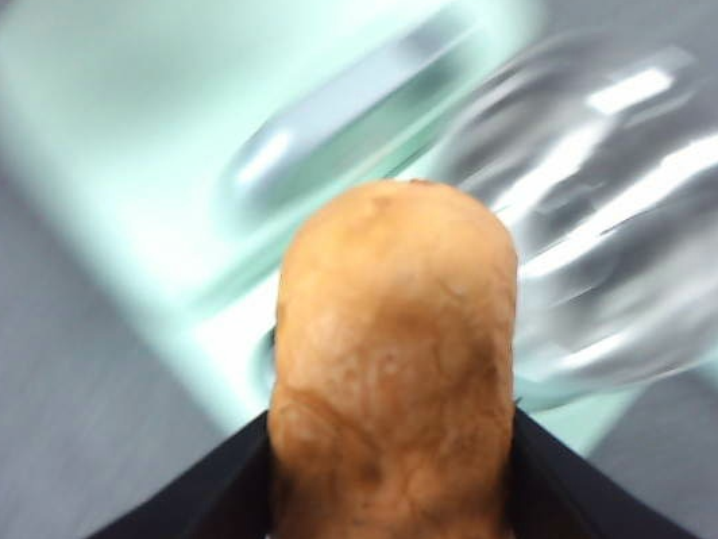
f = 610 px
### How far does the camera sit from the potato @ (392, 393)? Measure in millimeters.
approximately 104 mm

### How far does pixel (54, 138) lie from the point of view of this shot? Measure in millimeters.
approximately 285 mm

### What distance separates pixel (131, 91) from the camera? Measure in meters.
approximately 0.297 m

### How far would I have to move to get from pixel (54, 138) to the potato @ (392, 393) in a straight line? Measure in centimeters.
approximately 24.4 cm

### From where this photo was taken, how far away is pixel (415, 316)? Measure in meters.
approximately 0.106 m

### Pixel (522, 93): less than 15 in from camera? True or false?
true

